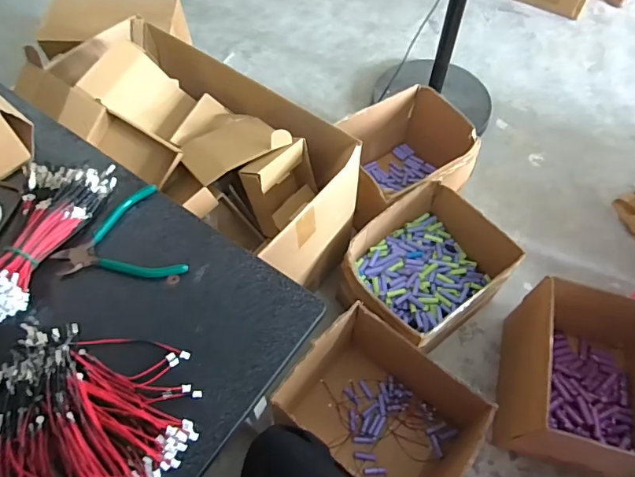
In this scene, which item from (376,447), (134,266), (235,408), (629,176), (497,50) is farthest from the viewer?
(497,50)

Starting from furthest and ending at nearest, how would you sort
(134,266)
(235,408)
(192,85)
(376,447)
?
(192,85), (376,447), (134,266), (235,408)

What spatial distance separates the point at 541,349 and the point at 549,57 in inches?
62.78

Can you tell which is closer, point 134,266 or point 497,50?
point 134,266

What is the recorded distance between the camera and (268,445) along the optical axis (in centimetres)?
65.6

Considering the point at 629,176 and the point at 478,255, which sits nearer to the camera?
the point at 478,255

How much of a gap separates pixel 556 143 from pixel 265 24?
1.317 metres

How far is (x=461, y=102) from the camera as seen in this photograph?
5.346 feet

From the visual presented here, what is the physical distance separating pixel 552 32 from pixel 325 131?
1.721 meters

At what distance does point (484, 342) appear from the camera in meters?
1.209

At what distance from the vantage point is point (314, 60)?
1.889 m

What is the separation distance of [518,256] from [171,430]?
2.975ft

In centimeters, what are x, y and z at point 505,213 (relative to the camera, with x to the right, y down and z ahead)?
(62.6, -8.2, 146.5)

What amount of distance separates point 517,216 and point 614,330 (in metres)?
0.444

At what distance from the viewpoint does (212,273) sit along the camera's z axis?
1.506 feet

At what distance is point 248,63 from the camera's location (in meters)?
1.842

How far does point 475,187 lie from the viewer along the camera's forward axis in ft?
5.011

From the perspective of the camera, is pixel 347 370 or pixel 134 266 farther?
pixel 347 370

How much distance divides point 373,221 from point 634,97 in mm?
1519

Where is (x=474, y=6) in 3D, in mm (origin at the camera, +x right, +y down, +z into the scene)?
(754, -1107, 2137)

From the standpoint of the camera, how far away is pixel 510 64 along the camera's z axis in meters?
1.839

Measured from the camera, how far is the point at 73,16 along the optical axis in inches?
52.33

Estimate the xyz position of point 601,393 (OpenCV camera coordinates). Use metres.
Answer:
(0.723, 0.394, 1.097)
